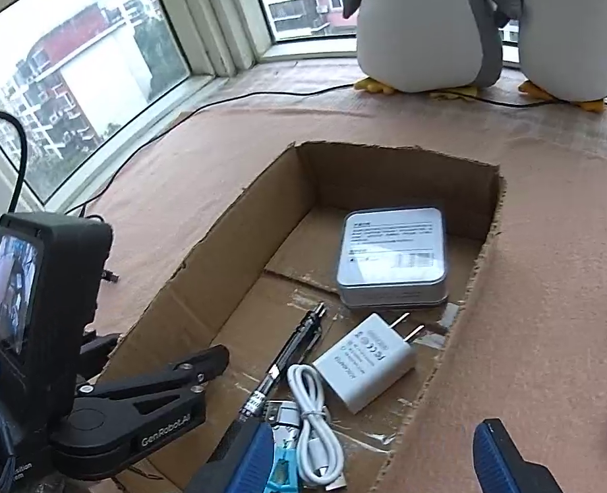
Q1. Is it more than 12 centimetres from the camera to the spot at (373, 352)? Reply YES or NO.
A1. YES

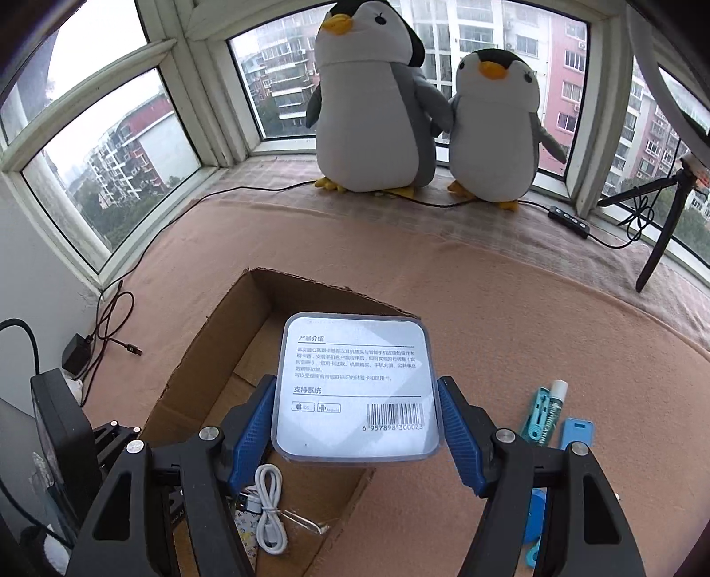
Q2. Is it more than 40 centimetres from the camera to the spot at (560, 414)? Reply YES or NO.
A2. NO

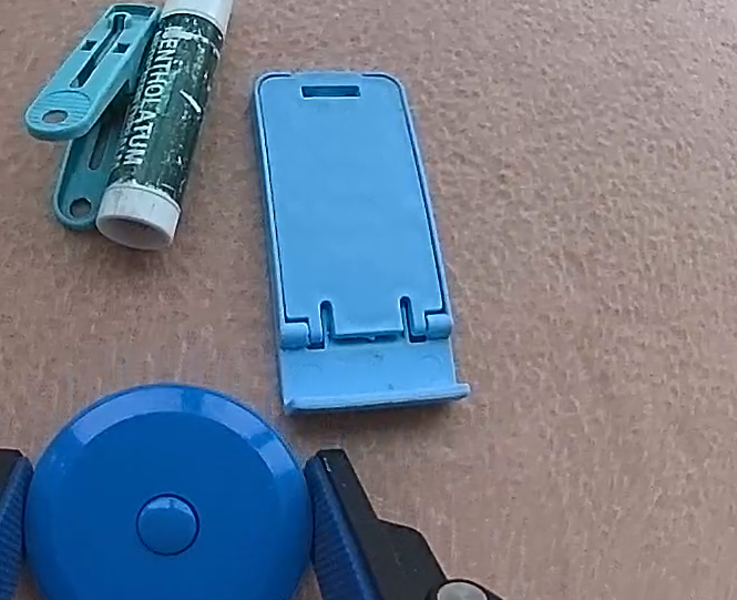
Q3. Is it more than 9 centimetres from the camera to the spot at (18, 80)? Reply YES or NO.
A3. YES

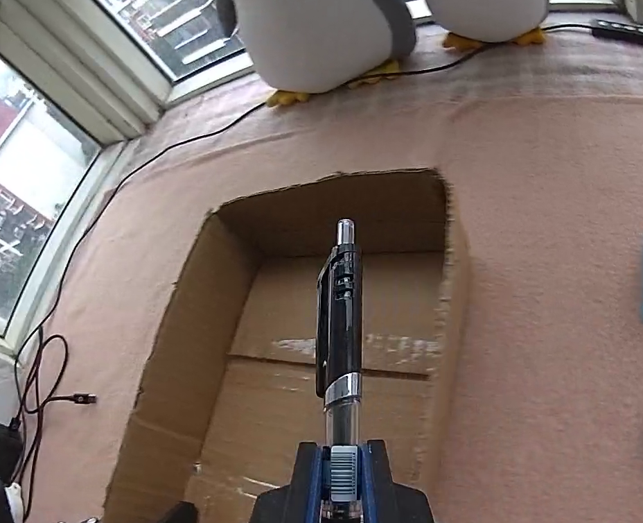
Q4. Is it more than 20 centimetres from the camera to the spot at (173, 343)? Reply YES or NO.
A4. YES

